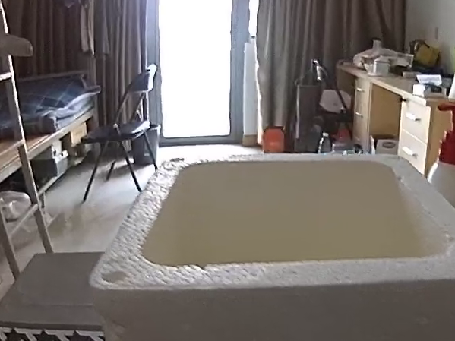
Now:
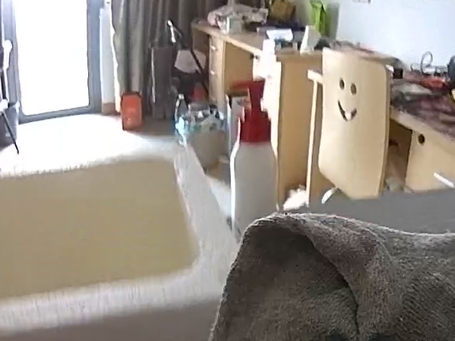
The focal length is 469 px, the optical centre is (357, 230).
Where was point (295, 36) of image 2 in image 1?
[444, 81]
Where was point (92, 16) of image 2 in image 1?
[236, 49]
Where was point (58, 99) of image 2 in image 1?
[200, 127]
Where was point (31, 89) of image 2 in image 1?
[171, 115]
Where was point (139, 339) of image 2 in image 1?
[397, 311]
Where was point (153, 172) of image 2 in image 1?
[368, 175]
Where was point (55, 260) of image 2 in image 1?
[253, 252]
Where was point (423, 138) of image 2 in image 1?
out of view
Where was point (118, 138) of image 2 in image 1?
hidden
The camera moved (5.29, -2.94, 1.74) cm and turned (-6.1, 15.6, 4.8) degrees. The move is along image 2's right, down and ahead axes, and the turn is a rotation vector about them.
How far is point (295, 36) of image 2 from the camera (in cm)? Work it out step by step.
Match in image 1: (444, 81)
Lens distortion: too large to triangulate
Depth by eye ≈ 191.2 cm
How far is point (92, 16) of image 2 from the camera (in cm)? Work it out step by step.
Match in image 1: (236, 49)
Lens distortion: too large to triangulate
Depth by eye ≈ 295.3 cm
